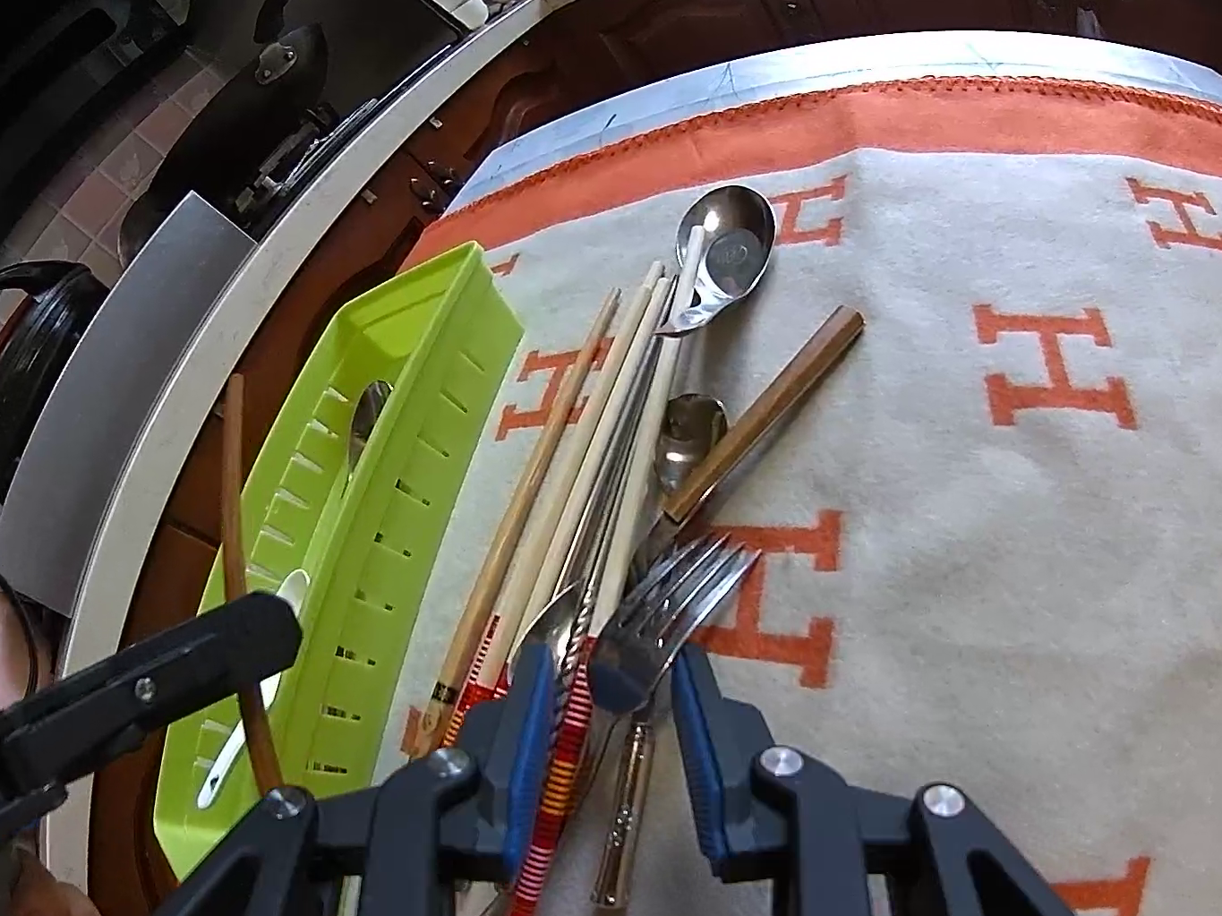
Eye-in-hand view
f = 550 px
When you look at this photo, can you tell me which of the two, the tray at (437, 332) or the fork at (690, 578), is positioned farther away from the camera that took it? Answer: the tray
